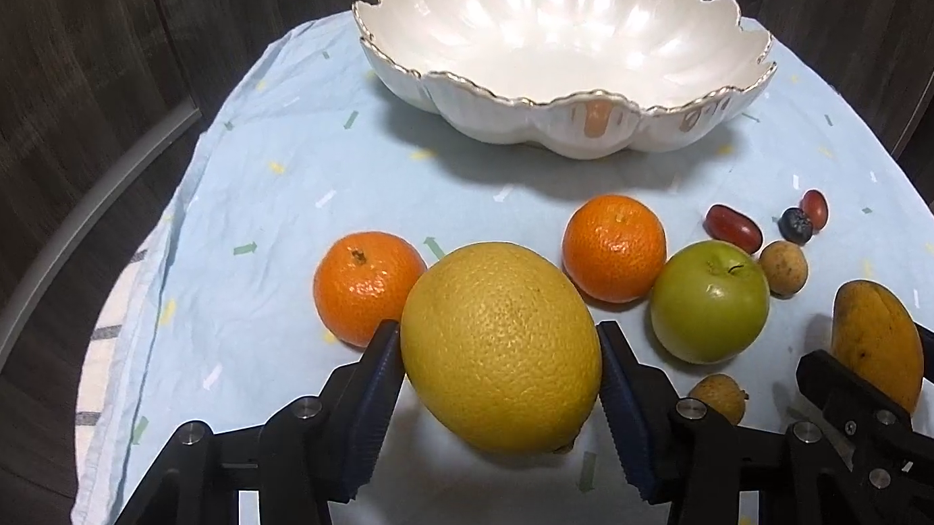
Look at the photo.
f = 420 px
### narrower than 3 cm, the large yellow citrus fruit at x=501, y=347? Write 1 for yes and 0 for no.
0

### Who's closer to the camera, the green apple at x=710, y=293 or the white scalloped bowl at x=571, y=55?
the green apple

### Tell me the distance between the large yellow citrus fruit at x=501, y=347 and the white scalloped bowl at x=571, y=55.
28.0 cm

